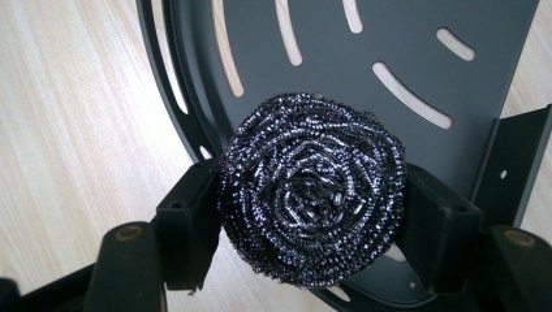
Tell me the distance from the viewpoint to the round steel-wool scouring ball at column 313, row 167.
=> 0.067m.
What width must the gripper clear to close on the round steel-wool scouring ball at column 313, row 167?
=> 0.049m.
